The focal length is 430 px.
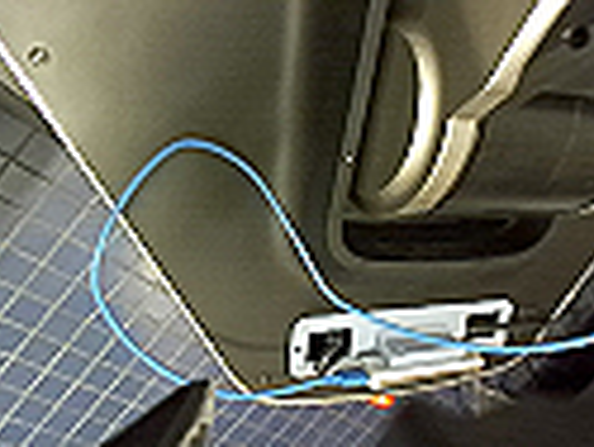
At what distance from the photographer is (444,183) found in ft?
0.771

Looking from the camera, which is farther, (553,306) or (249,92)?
(553,306)

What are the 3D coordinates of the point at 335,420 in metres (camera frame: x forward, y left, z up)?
(0.929, -0.082, -0.433)

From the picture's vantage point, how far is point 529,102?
232 millimetres

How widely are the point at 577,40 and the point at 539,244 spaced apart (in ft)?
0.726

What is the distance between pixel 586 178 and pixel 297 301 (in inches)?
8.00

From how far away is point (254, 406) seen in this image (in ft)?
2.682

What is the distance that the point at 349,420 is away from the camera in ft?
3.103

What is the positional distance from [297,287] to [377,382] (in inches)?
3.96

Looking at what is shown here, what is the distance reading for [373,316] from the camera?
0.349 m

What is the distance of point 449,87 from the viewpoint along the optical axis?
0.216 m

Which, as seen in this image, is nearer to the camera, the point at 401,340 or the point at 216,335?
the point at 216,335

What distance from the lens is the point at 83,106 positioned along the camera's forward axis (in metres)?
0.235

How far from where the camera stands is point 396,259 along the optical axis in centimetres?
32.0

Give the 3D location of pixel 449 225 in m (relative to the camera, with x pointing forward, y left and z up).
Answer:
(0.376, -0.130, -0.002)

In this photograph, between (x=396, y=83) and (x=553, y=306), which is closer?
(x=396, y=83)

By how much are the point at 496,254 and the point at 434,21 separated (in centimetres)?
20.7

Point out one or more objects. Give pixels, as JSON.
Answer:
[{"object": "blue cable", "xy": [97, 263]}]
